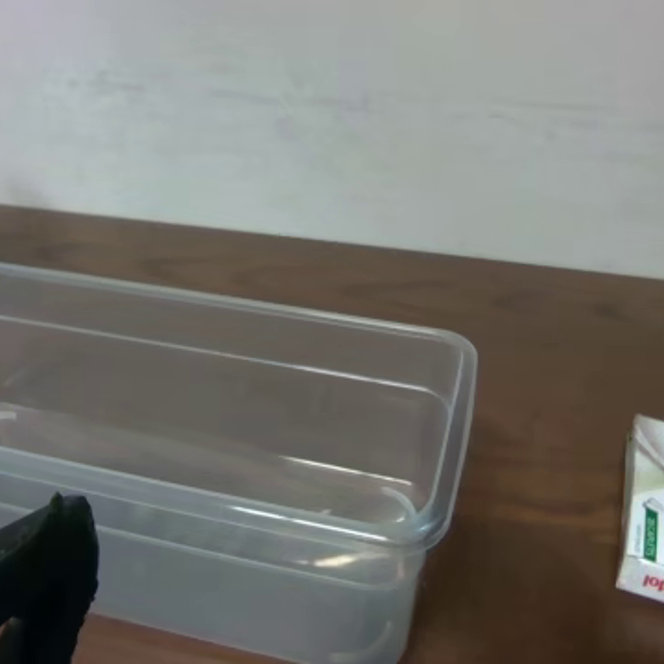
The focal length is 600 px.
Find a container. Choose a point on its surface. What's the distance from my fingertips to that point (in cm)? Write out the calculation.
Where the fingertips would meet: pixel (389, 549), depth: about 9.5 cm
Container: pixel (251, 425), depth: about 34.8 cm
Ahead = object depth - fingertip depth = 34.8 - 9.5 = 25.3 cm
Right of the fingertips: about -8.1 cm
Down from the fingertips: about 2.1 cm
Total distance = sqrt(ahead^2 + right^2 + down^2) = sqrt(25.3^2 + (-8.1)^2 + 2.1^2) = 26.6 cm
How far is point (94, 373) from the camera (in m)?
0.353
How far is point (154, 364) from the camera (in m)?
0.341
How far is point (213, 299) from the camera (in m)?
0.313
